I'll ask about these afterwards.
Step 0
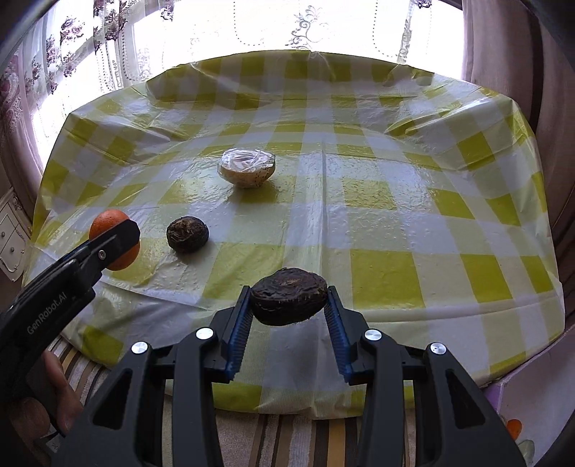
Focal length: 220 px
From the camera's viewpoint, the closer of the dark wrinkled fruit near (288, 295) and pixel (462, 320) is the dark wrinkled fruit near (288, 295).
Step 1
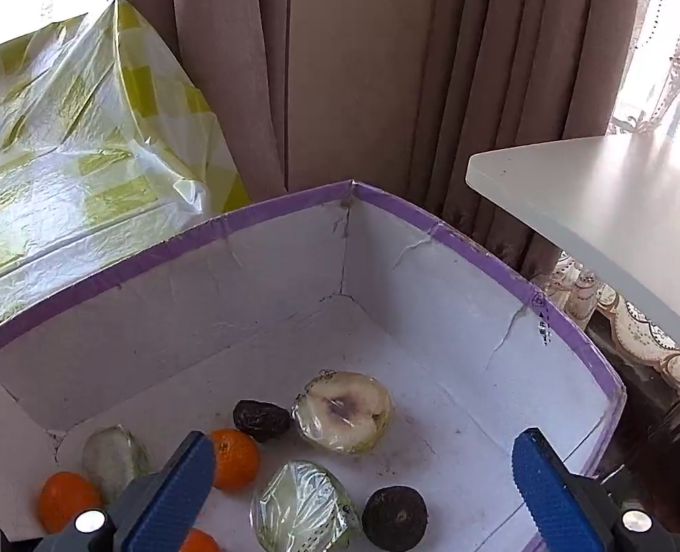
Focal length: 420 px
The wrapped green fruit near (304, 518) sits 194 millimetres from the camera.
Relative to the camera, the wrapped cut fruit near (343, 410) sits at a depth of 255 millimetres.
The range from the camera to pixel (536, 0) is 483 millimetres.
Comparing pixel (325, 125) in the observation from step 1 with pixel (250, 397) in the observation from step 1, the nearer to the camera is pixel (250, 397) in the observation from step 1.
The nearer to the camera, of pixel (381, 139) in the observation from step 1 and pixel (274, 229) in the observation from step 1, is pixel (274, 229) in the observation from step 1.
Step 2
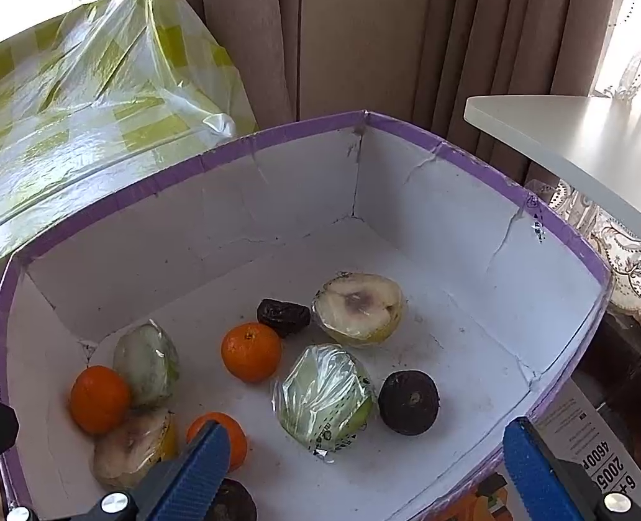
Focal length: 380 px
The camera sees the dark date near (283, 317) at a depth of 264 millimetres.
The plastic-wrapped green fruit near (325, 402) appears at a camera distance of 205 millimetres.
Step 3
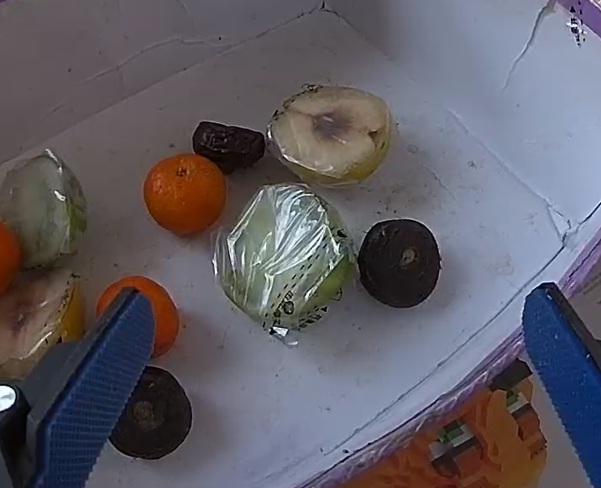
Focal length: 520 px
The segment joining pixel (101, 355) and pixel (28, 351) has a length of 131 millimetres.
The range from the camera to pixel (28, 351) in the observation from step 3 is 194 millimetres.
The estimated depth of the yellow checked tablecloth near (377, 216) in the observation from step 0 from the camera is 207 millimetres.
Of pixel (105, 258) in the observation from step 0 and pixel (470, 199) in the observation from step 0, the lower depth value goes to pixel (105, 258) in the observation from step 0.
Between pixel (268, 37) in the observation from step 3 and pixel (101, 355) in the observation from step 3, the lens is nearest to pixel (101, 355) in the observation from step 3.
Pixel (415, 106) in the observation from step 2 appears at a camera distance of 822 millimetres.
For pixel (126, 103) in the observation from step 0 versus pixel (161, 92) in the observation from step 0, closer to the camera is pixel (126, 103) in the observation from step 0.
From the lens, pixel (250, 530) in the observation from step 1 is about 220 millimetres away.
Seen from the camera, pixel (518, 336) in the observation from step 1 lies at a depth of 242 millimetres.
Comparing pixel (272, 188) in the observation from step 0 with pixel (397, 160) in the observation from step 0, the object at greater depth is pixel (397, 160) in the observation from step 0.
